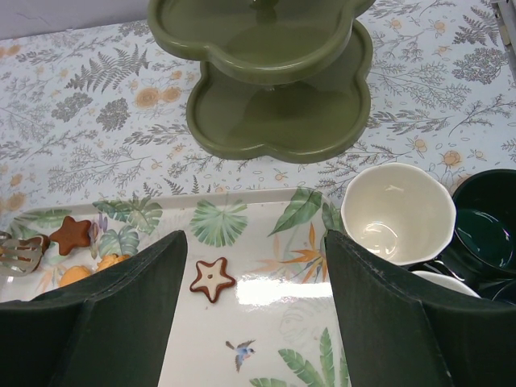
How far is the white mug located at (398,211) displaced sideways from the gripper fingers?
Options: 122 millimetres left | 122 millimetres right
122 millimetres right
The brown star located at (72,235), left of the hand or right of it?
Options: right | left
left
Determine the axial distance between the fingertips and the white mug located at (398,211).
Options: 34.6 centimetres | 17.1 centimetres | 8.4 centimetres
8.4 centimetres
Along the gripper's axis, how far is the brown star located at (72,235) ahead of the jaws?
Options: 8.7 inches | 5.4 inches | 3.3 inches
5.4 inches
